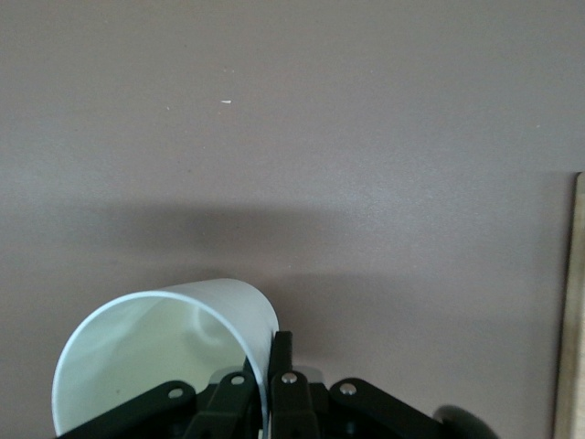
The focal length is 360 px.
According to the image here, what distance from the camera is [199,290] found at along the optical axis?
15.5 cm

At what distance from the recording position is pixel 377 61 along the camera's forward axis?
0.229m

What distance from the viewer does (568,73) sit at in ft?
0.734

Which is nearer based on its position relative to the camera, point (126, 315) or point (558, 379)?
point (126, 315)

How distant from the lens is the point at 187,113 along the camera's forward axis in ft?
0.768

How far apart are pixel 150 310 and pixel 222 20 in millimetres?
188

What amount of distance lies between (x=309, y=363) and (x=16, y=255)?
213 mm

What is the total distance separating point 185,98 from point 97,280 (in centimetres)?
13.6

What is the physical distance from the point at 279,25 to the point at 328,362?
0.225 m

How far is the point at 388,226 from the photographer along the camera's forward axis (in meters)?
0.230

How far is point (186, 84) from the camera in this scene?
0.767 feet

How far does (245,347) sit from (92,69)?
220mm

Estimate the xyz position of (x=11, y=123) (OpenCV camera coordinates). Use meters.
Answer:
(-0.193, -0.067, 0.239)

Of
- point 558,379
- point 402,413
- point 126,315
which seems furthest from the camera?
point 558,379

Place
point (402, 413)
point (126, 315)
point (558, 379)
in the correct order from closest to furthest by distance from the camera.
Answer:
point (402, 413)
point (126, 315)
point (558, 379)

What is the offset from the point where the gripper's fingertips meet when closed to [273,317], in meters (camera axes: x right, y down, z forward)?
(-0.002, -0.003, 0.044)

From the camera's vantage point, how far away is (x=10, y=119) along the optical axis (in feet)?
0.785

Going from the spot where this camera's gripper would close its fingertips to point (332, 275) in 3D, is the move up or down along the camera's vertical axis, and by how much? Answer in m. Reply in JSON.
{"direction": "up", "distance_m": 0.024}

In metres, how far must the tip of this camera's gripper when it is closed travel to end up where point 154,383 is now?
0.066

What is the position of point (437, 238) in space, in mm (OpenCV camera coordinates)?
(93, 11, 229)

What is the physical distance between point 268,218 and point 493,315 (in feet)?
0.523

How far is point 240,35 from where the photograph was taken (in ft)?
0.761

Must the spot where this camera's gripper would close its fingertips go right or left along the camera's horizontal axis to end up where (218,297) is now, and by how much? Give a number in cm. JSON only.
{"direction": "left", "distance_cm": 2.0}

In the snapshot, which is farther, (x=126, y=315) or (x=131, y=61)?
(x=131, y=61)

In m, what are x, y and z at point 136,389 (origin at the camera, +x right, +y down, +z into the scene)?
(-0.075, 0.079, 0.165)

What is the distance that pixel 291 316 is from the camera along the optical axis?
9.20 inches

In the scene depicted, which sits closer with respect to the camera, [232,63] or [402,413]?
[402,413]
